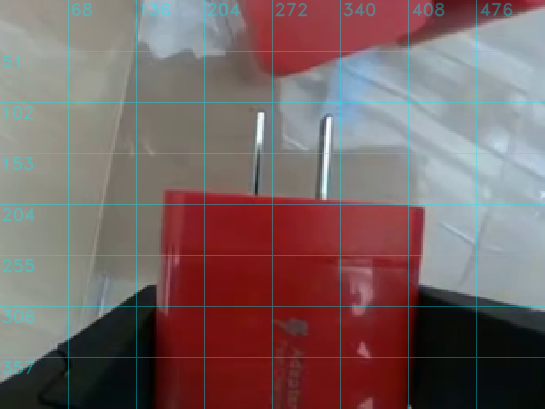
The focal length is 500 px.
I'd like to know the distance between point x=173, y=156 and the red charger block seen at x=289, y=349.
~7.3cm

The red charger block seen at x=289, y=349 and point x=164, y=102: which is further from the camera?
point x=164, y=102

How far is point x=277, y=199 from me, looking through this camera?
~8.3cm

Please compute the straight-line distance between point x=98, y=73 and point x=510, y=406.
~11.6cm

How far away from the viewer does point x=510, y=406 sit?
~6.6cm

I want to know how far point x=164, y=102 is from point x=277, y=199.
~6.5cm

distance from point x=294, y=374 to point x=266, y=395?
~0.6cm

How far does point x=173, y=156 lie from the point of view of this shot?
~13.8cm

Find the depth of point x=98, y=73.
~12.9cm

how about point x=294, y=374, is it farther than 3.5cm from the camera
yes

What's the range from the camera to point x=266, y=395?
~8.2cm

